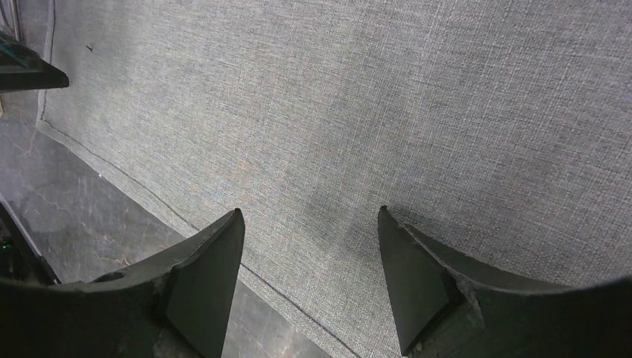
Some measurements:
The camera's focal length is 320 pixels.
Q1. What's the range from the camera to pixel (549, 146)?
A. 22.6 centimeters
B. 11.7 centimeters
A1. B.

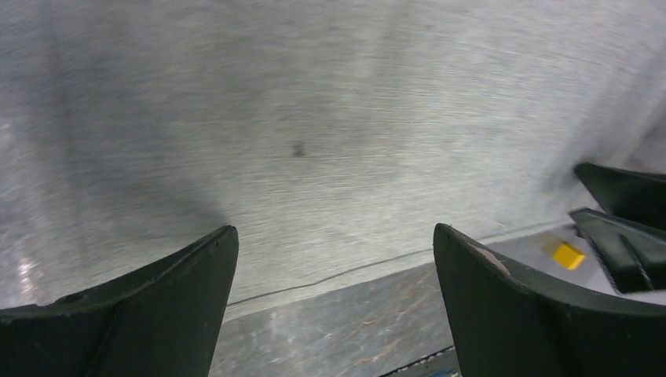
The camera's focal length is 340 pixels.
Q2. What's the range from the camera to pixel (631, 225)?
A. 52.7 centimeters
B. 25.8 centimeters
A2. B.

